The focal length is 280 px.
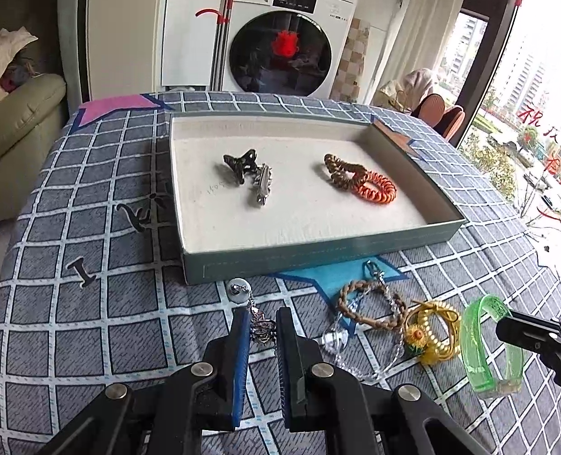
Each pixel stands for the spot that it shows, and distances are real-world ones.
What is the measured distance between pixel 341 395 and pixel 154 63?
110.9cm

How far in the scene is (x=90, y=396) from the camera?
11.6 centimetres

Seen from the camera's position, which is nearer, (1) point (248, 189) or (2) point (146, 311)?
(2) point (146, 311)

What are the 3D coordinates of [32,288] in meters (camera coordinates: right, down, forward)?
(-0.191, 0.044, 0.149)

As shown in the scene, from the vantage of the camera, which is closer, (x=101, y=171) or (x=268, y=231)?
(x=268, y=231)

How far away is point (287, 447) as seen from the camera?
0.403 ft

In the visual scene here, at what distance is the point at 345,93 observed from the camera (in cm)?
145.0

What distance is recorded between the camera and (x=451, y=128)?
968 millimetres

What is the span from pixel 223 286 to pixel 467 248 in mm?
295

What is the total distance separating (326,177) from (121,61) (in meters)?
0.938

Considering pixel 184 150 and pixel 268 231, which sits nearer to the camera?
pixel 268 231

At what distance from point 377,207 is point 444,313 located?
5.40 inches

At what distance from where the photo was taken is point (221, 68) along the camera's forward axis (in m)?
0.995

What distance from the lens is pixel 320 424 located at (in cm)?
6.2

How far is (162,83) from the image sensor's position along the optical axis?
1.151m

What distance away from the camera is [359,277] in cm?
22.5

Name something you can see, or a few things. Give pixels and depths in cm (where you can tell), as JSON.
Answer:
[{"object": "clear crystal chain", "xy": [335, 340]}, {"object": "yellow bead bracelet", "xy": [435, 333]}, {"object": "braided brown bracelet", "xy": [369, 302]}, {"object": "window", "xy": [555, 116]}, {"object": "silver clip", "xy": [262, 185], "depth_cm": 26.5}, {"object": "brown coil tie", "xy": [340, 168]}]

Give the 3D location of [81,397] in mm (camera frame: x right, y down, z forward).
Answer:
(-120, 102, 113)
